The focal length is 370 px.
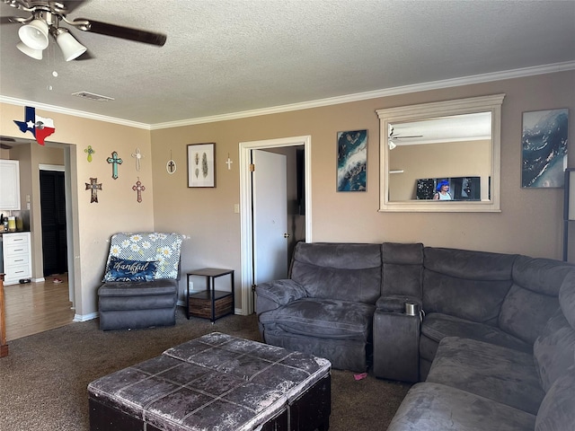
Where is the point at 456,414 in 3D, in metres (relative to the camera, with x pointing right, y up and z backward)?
(0.70, -0.82, -1.54)

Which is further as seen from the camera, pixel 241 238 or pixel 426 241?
pixel 241 238

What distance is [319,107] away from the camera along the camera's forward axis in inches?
156

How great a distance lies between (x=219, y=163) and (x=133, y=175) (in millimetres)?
1260

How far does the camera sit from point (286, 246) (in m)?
5.27

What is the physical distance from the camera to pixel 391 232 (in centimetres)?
365

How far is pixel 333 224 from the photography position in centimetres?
395

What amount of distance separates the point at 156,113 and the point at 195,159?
72 centimetres

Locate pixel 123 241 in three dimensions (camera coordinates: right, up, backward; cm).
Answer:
(-199, -31, -453)

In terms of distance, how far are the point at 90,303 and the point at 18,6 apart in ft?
11.9

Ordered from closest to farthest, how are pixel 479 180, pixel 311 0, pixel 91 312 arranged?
pixel 311 0
pixel 479 180
pixel 91 312

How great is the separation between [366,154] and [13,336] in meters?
4.09

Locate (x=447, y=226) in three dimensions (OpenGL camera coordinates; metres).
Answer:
(1.47, -0.10, -3.41)

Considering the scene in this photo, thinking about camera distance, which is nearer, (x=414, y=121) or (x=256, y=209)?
(x=414, y=121)

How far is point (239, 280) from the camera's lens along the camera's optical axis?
4.56m

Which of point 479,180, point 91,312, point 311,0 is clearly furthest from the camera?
point 91,312

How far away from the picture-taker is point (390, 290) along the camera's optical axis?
328cm

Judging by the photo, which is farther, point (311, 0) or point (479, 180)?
point (479, 180)

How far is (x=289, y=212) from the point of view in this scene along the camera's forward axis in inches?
215

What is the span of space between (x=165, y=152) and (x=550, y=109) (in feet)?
14.1

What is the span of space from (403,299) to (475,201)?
3.69 ft

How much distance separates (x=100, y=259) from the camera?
15.2ft

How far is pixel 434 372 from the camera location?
201cm
